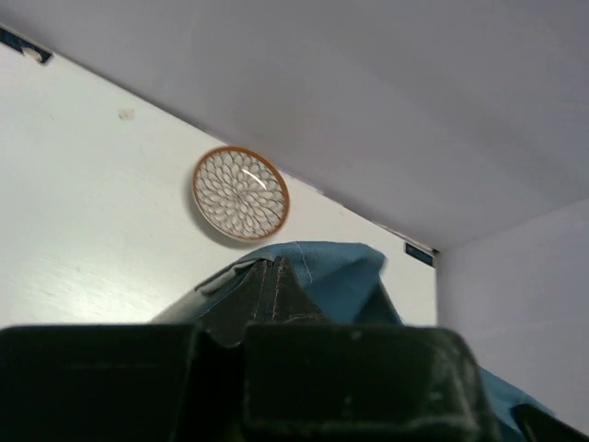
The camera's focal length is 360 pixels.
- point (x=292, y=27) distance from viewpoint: 54.9 cm
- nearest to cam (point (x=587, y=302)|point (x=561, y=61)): Point (x=561, y=61)
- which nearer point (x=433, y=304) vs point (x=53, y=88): Point (x=53, y=88)
